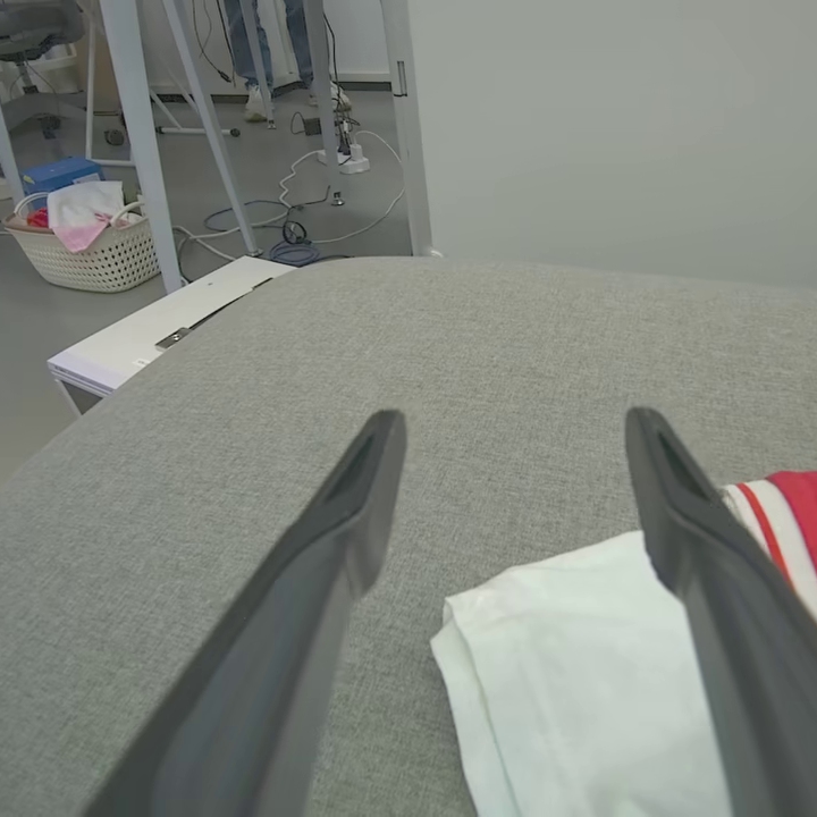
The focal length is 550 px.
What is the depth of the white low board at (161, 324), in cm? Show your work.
Actual size ~ 33.7 cm
Edges: (62, 387), (265, 260)
Size in the image = sqrt((265 - 62)**2 + (387 - 260)**2) = 239 px
Depth = focal length * actual size / size in the image = 550 * 33.7 / 239 = 77.6 cm
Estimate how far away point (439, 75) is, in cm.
58.2
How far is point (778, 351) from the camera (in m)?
0.294
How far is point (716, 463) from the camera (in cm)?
23.0
